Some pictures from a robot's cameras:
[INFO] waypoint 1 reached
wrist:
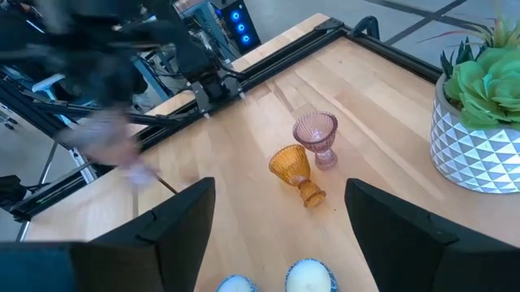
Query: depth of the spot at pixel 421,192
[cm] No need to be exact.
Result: 37 centimeters
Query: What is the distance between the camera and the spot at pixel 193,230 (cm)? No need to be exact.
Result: 8 centimeters
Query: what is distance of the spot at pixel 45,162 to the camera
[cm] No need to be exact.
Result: 268 centimeters
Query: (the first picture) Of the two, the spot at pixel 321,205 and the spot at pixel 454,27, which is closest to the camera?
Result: the spot at pixel 321,205
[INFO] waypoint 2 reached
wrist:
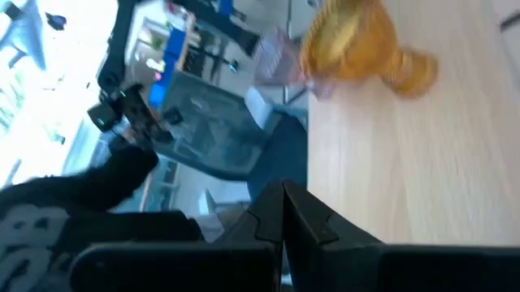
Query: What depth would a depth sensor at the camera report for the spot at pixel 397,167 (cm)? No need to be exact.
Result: 20 centimeters
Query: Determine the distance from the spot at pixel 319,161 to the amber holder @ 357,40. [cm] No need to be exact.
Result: 15 centimeters
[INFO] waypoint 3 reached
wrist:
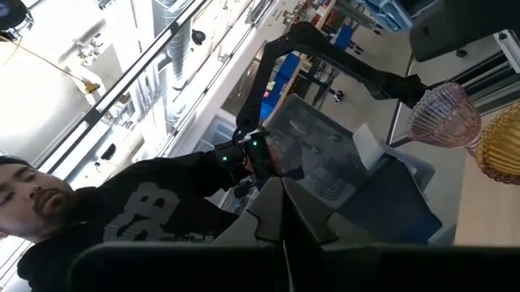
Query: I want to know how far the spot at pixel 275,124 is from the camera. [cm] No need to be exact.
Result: 134 centimeters
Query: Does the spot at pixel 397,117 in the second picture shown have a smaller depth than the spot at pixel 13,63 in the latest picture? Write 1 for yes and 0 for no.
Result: 1
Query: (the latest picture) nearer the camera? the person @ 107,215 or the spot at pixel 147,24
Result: the person @ 107,215
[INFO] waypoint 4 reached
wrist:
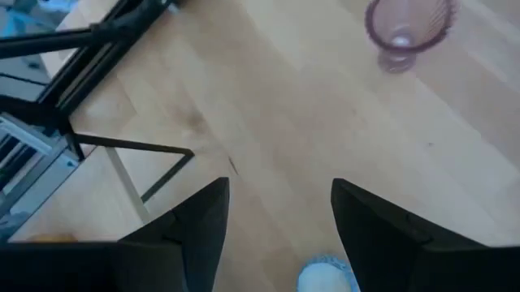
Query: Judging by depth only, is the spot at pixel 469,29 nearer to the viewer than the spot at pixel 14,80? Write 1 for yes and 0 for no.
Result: 1
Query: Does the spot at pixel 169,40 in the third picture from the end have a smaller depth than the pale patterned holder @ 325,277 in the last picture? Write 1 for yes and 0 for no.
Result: 0
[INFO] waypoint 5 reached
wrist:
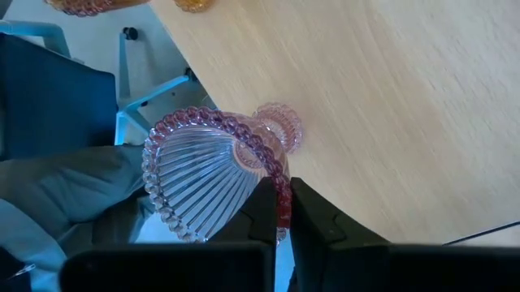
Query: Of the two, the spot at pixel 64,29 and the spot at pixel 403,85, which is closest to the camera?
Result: the spot at pixel 403,85
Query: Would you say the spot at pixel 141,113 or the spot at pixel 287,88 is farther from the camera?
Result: the spot at pixel 141,113
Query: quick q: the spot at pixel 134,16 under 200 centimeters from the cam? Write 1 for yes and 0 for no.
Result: 1
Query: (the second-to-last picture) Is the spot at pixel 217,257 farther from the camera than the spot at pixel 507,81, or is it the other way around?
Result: the spot at pixel 507,81
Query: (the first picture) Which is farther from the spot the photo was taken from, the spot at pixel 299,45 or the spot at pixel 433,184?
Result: the spot at pixel 299,45
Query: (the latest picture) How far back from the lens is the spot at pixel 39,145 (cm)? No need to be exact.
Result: 98 centimeters
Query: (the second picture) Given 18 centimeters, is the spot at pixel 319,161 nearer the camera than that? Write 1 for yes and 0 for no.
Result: 0
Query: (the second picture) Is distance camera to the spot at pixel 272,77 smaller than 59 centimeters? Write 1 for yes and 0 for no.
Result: 1
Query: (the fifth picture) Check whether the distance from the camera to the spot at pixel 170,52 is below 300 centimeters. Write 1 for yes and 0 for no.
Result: 1
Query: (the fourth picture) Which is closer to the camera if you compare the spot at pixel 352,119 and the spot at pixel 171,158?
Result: the spot at pixel 352,119
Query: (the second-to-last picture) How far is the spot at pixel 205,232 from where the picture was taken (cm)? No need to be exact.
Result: 7 centimeters
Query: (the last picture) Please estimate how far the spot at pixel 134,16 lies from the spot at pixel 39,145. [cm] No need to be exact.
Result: 75 centimeters
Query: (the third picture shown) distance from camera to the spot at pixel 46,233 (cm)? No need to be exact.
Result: 52 centimeters
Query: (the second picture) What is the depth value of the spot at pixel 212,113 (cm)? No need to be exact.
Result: 129 centimeters
